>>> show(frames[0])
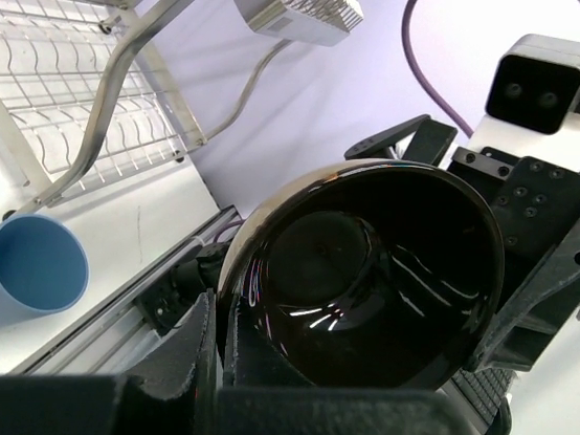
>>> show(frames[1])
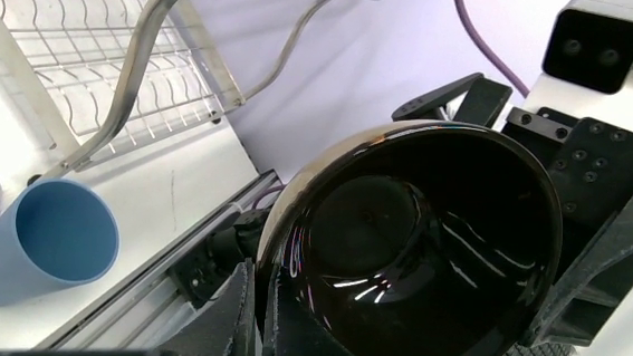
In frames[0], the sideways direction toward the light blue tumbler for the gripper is left.
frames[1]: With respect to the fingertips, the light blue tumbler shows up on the left side of the frame.
